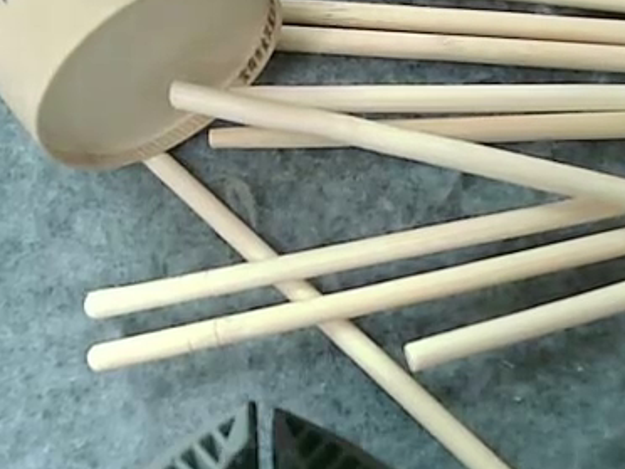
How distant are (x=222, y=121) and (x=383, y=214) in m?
0.043

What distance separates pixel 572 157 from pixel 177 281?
0.092 m

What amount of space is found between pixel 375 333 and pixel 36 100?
7.9 cm

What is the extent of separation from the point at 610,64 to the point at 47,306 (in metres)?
0.135

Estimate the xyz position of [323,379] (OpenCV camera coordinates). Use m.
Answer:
(0.002, 0.030, 0.157)

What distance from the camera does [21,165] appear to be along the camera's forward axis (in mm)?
179

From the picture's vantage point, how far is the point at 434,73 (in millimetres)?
180

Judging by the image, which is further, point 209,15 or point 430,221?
point 430,221

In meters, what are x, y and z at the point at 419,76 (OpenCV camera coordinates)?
(0.025, -0.036, 0.180)

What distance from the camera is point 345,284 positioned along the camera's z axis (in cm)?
16.4

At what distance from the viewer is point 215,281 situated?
0.159m

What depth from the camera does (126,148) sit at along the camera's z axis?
0.166m

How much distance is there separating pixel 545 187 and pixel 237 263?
0.219 ft

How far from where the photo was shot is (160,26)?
0.452 ft

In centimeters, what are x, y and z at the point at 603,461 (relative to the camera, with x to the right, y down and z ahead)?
(5.8, 4.5, 14.7)

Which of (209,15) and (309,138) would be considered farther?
(309,138)

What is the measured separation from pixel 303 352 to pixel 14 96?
7.4 centimetres

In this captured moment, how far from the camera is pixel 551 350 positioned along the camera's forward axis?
0.513 ft

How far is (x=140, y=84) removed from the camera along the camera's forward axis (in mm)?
149

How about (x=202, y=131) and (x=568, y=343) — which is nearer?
(x=568, y=343)

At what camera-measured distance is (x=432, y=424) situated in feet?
0.484
